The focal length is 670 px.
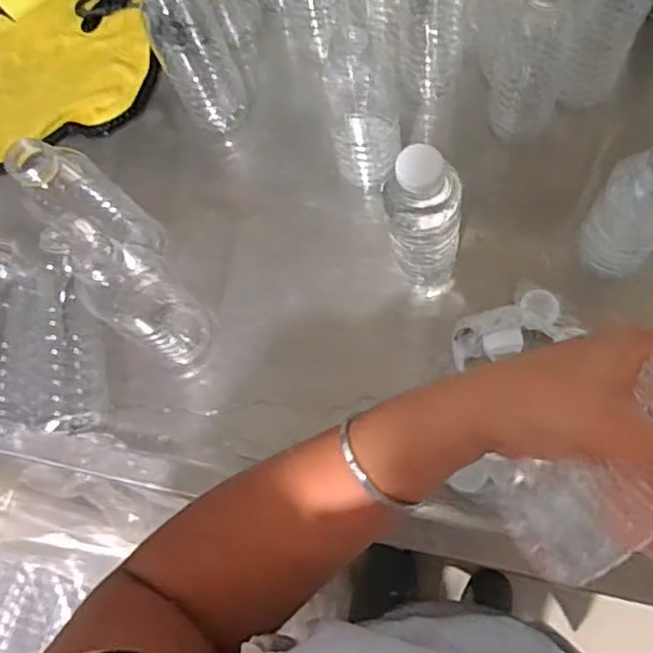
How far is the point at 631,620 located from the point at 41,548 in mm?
1048

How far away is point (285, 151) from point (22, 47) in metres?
0.289

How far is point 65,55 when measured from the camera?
0.689m

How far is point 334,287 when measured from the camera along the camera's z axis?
0.608 metres

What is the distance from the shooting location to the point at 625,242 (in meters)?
0.479

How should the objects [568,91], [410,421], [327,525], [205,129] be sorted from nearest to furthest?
[410,421] → [327,525] → [568,91] → [205,129]

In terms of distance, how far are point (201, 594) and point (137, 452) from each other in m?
0.240

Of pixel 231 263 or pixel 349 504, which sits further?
pixel 231 263

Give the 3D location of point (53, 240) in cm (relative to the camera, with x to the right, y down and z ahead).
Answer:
(-23.6, -7.7, 60.3)

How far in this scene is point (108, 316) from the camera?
50.1 cm

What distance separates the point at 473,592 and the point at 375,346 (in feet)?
2.912

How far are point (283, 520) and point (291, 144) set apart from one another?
0.526 meters

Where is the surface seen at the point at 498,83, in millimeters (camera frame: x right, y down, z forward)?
(148, -209, 547)

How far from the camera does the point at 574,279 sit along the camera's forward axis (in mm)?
558

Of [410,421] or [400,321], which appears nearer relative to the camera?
[410,421]

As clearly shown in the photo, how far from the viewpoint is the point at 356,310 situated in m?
0.605

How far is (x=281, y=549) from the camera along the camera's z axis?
1.161 ft

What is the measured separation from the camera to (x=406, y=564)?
4.397 feet

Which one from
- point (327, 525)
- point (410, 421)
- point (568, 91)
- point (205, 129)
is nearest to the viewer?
point (410, 421)

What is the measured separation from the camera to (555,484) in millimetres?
291

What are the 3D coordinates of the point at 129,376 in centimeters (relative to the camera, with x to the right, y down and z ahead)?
(-16.7, 4.0, 60.3)

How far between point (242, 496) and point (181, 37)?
0.392 meters
